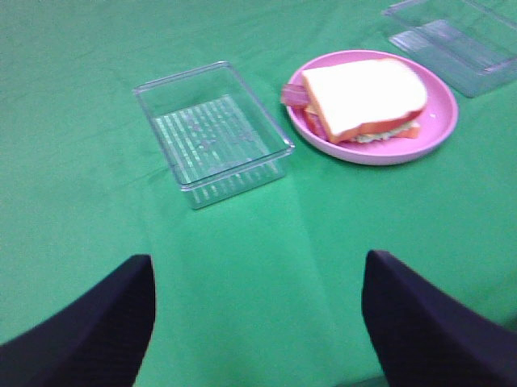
teleop here, will the white bread slice fit between the pads at 7 cm open?
A: No
B: Yes
A

Distance of the white bread slice @ 372,96 relative to the plate @ 437,120?
A: 9.3 cm
B: 5.6 cm
A

